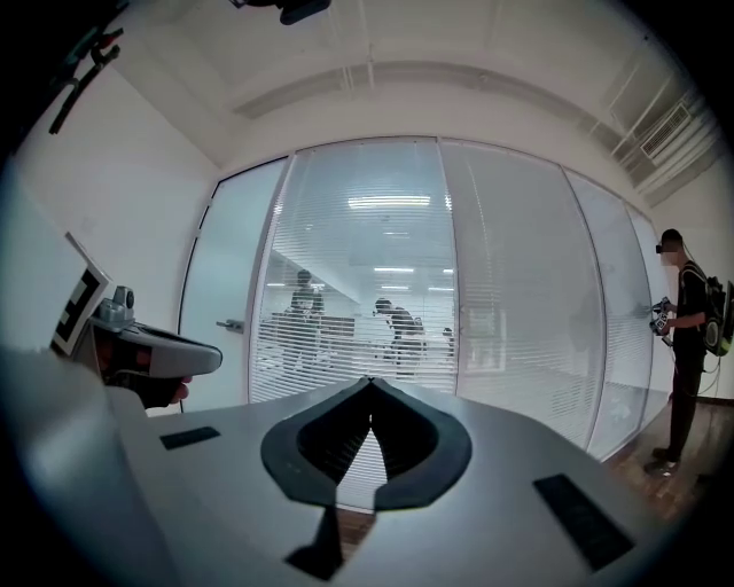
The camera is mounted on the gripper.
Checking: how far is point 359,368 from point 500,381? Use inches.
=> 24.9in.
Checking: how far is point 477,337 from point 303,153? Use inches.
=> 63.5in.
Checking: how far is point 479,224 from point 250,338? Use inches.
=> 53.1in.
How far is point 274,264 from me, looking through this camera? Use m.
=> 0.884m.
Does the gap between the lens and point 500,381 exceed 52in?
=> No.
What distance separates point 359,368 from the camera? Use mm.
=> 715mm.
